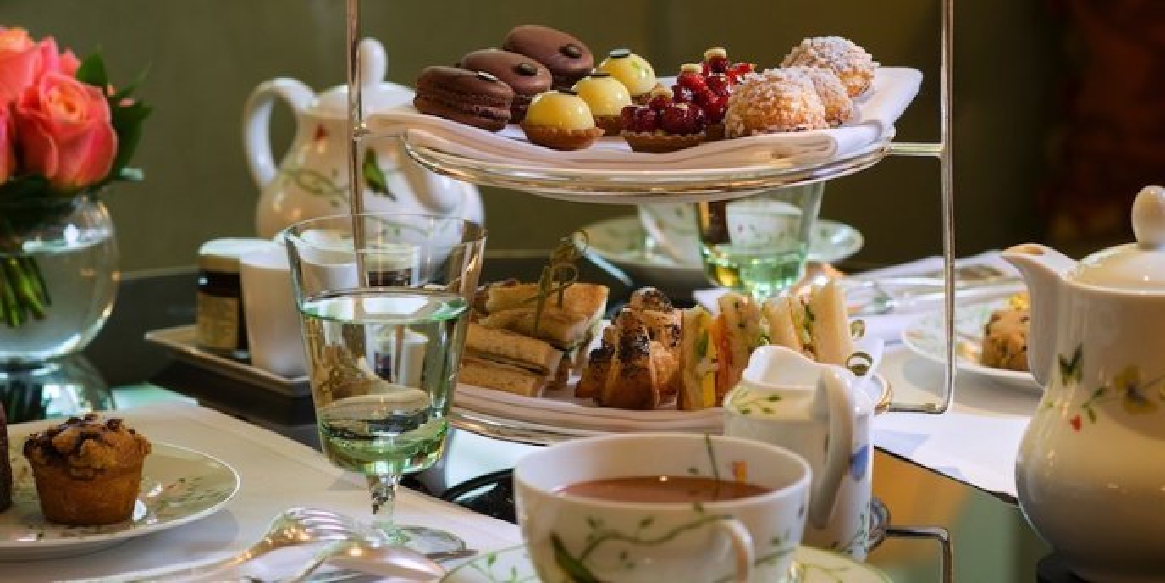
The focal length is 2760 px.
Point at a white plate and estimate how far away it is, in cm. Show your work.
Position in the image: (586, 416)
Endpoints: (451, 416), (888, 405)
Apparent span = sqrt((888 - 451)^2 + (416 - 405)^2) = 437 px
True span ≈ 18.9 cm
Depth = focal length * true span / apparent span = 2760 * 18.9 / 437 = 119.4 cm
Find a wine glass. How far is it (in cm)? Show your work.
Position in the image: (386, 343)
Endpoints: (380, 214), (400, 543)
Apparent span = sqrt((400 - 380)^2 + (543 - 214)^2) = 330 px
True span ≈ 13.3 cm
Depth = focal length * true span / apparent span = 2760 * 13.3 / 330 = 111.2 cm
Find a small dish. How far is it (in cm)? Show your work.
Position in the image: (691, 275)
Endpoints: (590, 255), (861, 248)
Apparent span = sqrt((861 - 590)^2 + (255 - 248)^2) = 271 px
True span ≈ 16.8 cm
Depth = focal length * true span / apparent span = 2760 * 16.8 / 271 = 171.1 cm
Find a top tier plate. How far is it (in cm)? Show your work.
Position in the image: (657, 170)
Endpoints: (373, 134), (886, 144)
Apparent span = sqrt((886 - 373)^2 + (144 - 134)^2) = 513 px
True span ≈ 21.4 cm
Depth = focal length * true span / apparent span = 2760 * 21.4 / 513 = 115.1 cm
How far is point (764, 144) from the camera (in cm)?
114.2
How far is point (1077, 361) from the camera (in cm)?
109.2
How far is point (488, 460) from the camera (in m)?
1.258
